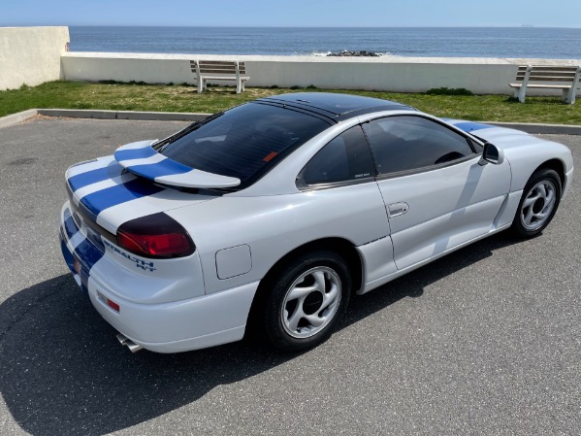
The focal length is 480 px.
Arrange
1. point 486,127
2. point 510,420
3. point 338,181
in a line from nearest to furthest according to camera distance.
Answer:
point 510,420, point 338,181, point 486,127

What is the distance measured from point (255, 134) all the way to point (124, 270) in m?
1.25

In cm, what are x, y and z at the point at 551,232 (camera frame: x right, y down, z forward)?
(259, 14, 476)

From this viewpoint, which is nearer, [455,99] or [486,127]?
[486,127]

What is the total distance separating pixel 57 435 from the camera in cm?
240

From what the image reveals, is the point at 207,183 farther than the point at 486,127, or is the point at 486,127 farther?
the point at 486,127

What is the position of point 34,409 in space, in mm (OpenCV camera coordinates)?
(-1372, 1023, 2559)

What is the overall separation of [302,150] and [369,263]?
0.88 m

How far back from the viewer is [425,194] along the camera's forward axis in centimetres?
338

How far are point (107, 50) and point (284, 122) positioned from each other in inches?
2650

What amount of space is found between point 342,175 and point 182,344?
4.58 ft

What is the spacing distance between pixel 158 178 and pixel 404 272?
6.04 ft

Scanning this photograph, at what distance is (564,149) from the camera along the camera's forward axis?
455 centimetres

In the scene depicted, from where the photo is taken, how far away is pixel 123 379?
9.20 ft

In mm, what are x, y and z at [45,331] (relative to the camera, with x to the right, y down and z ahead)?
(-1651, 763, 3215)

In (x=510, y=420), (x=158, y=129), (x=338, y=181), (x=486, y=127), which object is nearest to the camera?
(x=510, y=420)

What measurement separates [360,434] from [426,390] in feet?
1.70

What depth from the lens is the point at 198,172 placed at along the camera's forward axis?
289 centimetres

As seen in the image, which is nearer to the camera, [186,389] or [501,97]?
[186,389]

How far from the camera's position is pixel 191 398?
2.68 meters

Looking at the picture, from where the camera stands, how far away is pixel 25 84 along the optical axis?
12.6 m

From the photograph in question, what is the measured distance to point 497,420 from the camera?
8.20 feet

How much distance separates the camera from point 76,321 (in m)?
3.32
